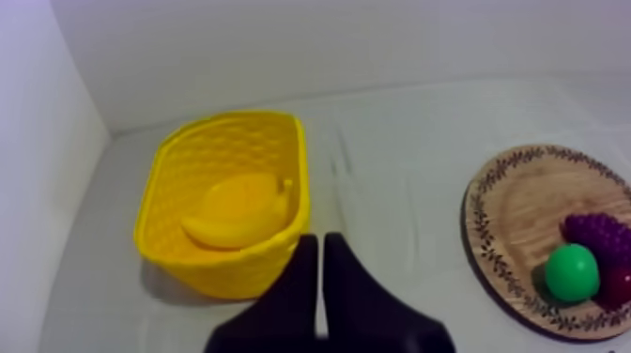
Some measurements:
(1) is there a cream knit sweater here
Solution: no
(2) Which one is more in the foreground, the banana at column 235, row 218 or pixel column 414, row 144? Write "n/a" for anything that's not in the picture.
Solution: banana at column 235, row 218
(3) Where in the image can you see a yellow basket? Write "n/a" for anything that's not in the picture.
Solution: column 171, row 183
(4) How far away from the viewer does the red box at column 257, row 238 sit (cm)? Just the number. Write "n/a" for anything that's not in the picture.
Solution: n/a
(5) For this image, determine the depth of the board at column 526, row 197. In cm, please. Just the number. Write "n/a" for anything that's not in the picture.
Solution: 46.2
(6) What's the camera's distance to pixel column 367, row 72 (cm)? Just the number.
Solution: 66.0
